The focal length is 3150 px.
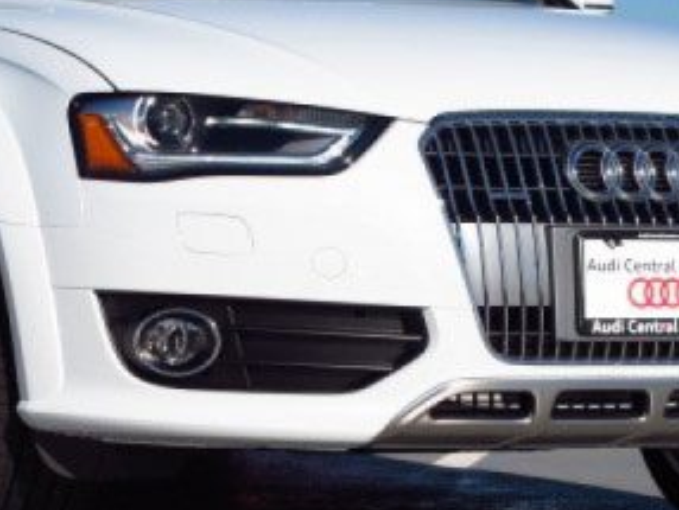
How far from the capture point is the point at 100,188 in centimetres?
626

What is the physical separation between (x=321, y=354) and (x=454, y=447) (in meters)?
0.37

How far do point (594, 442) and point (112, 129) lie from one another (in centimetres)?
119

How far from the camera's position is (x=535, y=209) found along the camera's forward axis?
6.37m

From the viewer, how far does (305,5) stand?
696 centimetres

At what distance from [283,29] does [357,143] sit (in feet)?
1.39

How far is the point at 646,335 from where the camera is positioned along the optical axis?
255 inches

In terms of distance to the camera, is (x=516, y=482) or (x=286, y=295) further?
(x=516, y=482)

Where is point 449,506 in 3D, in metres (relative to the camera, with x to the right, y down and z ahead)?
(0.29, 0.65, 8.18)

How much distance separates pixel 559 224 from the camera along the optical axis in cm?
639

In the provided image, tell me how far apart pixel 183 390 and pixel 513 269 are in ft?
2.31

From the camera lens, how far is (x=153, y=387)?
626cm

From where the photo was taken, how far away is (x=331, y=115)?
6274 millimetres

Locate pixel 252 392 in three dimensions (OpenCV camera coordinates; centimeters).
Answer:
(-17, 27, 629)

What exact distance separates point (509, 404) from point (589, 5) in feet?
7.18

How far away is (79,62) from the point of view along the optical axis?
640 centimetres

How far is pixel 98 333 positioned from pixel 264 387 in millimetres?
349

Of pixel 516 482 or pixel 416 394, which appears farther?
pixel 516 482

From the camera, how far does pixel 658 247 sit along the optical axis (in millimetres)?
6478

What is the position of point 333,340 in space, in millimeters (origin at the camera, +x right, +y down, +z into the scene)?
(-12, 170, 6277)
